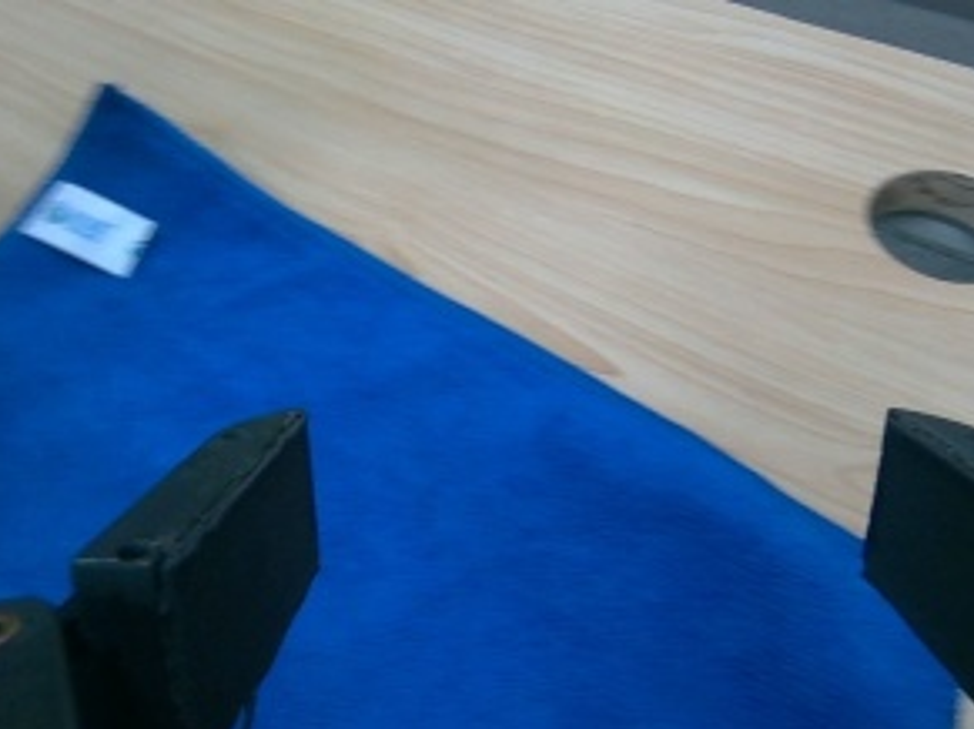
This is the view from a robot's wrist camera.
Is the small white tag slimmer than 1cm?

Nope.

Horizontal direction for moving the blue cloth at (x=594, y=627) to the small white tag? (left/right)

Left.

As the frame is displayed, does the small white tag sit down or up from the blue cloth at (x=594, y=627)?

Up.

